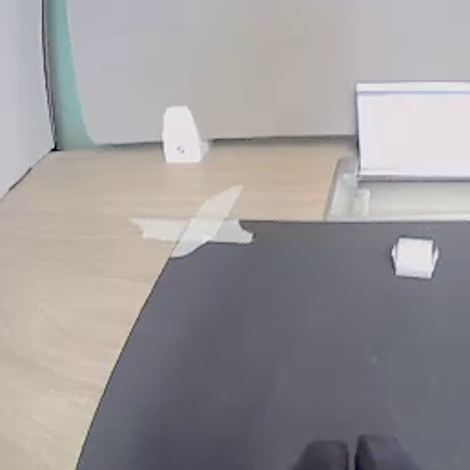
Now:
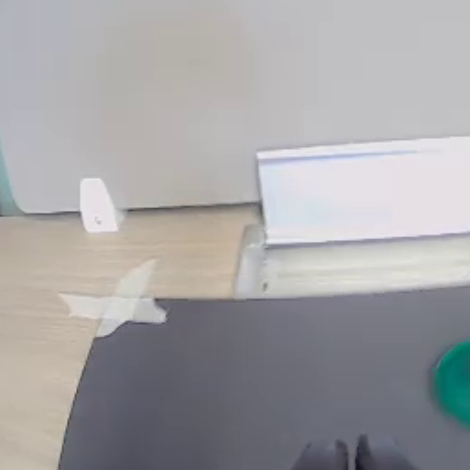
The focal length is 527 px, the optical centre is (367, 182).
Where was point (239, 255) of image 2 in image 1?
[332, 185]
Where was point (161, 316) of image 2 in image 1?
[247, 236]
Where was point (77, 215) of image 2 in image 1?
[158, 146]
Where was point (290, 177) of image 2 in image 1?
[390, 109]
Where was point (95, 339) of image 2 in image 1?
[170, 260]
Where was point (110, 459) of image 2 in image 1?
[168, 383]
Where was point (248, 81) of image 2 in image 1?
[350, 16]
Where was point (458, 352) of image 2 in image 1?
out of view
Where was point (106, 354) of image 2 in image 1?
[180, 275]
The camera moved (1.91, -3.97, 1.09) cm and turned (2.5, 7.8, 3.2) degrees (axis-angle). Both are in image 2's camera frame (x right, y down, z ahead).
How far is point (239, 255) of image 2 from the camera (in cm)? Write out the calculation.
Same point in image 1: (332, 185)
Lens distortion: too large to triangulate
Estimated depth ≈ 44.7 cm
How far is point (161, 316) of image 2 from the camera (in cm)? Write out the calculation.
Same point in image 1: (247, 236)
Lens distortion: too large to triangulate
Estimated depth ≈ 36.9 cm
